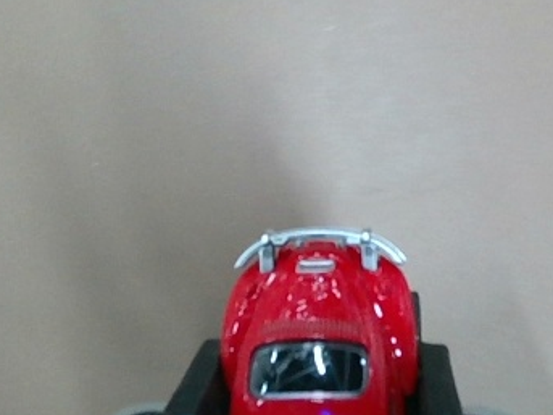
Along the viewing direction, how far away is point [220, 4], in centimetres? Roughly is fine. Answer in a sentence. In this image, the depth of point [220, 4] is roughly 31 cm.
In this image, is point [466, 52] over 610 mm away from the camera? No
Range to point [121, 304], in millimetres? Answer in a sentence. Seen from the camera, point [121, 304] lies at a depth of 321 mm.
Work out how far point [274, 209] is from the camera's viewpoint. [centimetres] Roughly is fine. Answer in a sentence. The z-distance from the camera to point [274, 209] is 31 cm.
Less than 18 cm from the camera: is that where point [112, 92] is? No
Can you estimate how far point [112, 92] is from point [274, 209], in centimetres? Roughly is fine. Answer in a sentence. The vector from point [274, 209] to point [112, 92] has a length of 10 cm.
